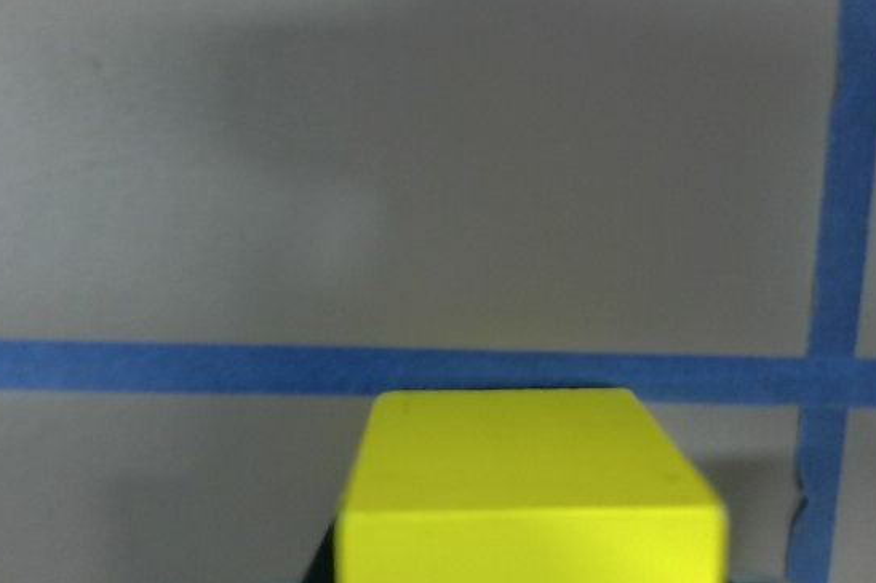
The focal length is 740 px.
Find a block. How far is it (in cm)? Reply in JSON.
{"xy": [529, 529], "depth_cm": 10.4}
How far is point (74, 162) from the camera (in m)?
0.15
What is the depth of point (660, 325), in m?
0.16
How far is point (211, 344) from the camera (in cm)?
15.5
